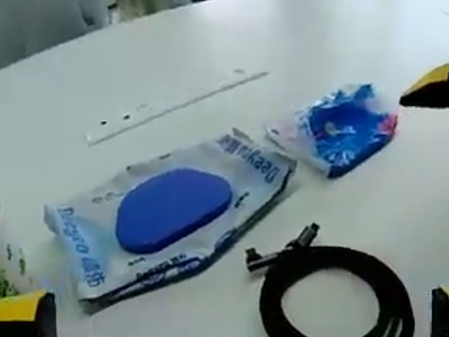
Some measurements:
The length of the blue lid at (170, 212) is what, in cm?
Around 11.1 cm, longest side.
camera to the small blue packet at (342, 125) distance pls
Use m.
The camera is 0.356 m from the small blue packet at (342, 125).
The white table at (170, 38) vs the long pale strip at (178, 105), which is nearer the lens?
The long pale strip sits closer.
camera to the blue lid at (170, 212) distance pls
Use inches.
I'd say 11.0 in.
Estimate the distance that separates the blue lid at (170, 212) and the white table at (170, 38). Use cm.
approx 53.8 cm
